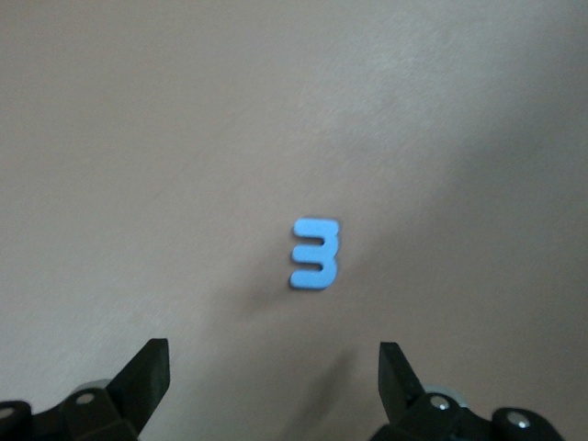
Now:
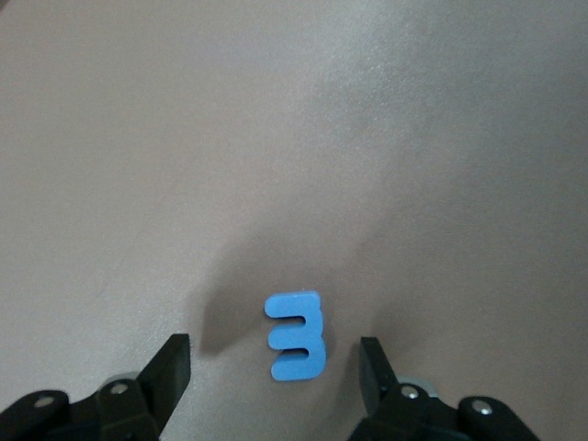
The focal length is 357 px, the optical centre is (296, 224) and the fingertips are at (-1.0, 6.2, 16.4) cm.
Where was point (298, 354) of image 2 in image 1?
[314, 267]
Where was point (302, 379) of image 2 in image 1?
[315, 288]
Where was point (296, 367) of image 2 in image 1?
[311, 277]
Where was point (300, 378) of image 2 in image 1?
[314, 287]
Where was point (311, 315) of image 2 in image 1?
[329, 239]
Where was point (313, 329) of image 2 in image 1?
[329, 249]
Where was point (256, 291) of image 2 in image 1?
[287, 213]
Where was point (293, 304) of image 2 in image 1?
[316, 228]
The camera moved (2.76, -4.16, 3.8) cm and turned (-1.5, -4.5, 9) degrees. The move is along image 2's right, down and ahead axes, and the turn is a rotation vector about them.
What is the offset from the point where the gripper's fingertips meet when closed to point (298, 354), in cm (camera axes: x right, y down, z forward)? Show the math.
In image 1: (314, 267)
Lens distortion: small
Corrected for the turn = (314, 267) rotated by (1.5, 4.5, -9) degrees = (348, 252)
Parallax in y = 252 - 354 = -102 px
Pixels from centre = 252 - 224 = 28 px
Depth = (focal length * move down - pixels from centre * move ahead) / parallax = (357 * (-4.16) - 28 * 3.8) / (-102) = (-1485.12 - 106.4) / (-102) = -1591.52 / (-102) = 15.6 cm
Right of the camera = (x - centre x) * depth / focal length = (298 - 296) * 15.6 / 357 = 0.1 cm
Down from the camera = (y - centre y) * depth / focal length = (354 - 224) * 15.6 / 357 = 5.7 cm
From the fingertips = (right, down, depth) - fingertips = (0.1, 5.7, 15.6) - (-1.0, 6.2, 16.4) = (1.1, -0.5, -0.8) cm
Between the fingers? yes
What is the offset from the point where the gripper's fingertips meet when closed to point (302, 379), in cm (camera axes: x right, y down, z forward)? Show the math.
In image 1: (315, 288)
Lens distortion: small
Corrected for the turn = (315, 288) rotated by (1.5, 4.5, -9) degrees = (352, 273)
Parallax in y = 273 - 379 = -106 px
Pixels from centre = 273 - 224 = 49 px
Depth = (focal length * move down - pixels from centre * move ahead) / parallax = (357 * (-4.16) - 49 * 3.8) / (-106) = (-1485.12 - 186.2) / (-106) = -1671.32 / (-106) = 15.8 cm
Right of the camera = (x - centre x) * depth / focal length = (302 - 296) * 15.8 / 357 = 0.3 cm
Down from the camera = (y - centre y) * depth / focal length = (379 - 224) * 15.8 / 357 = 6.9 cm
From the fingertips = (right, down, depth) - fingertips = (0.3, 6.9, 15.8) - (-1.0, 6.2, 16.4) = (1.3, 0.7, -0.6) cm
Between the fingers? yes
